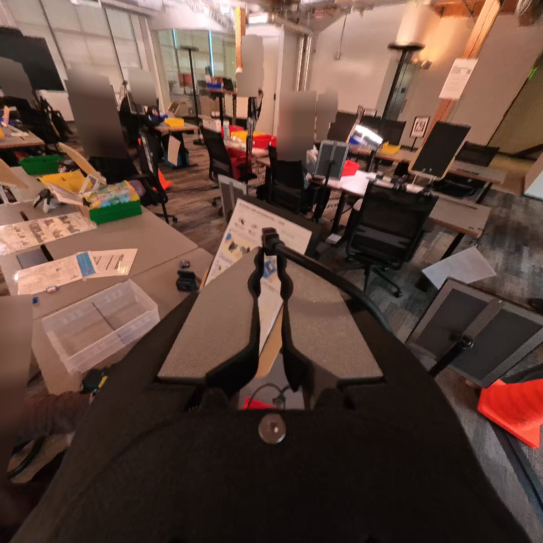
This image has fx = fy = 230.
(1) How much distance separates the camera from the spot at (312, 184)? (in metres) Reply in plain English.
Solution: Roughly 2.52 meters.
(2) Is the spot at (514, 502) farther from the camera than the spot at (53, 157), or is it the other way around? Reply in plain English.
Solution: Probably the spot at (53, 157).
(3) How far away does the spot at (6, 244) sit from the point where this was shot? (in metres) Reply in plain English.
Solution: I'd say 1.18 meters.
(4) Looking at this photo, what's the depth of the spot at (285, 209)? (in metres) Reply in plain English.
Solution: About 2.67 meters.
(5) depth from camera for the spot at (527, 205)
(in metres) Reply in plain English.
Solution: That's 4.46 meters.
(6) Checking: how far is the spot at (53, 157) from the spot at (285, 209)? (in metres) Reply in plain English.
Solution: Close to 2.40 meters.
(7) From the camera's point of view, is the spot at (303, 223) more than 0.3 meters away? Reply YES or NO.
Solution: YES
(8) Give the 3D distance separating the spot at (527, 205) and the spot at (6, 244). (in metres) Reply in plain English.
Solution: It's about 7.27 meters.
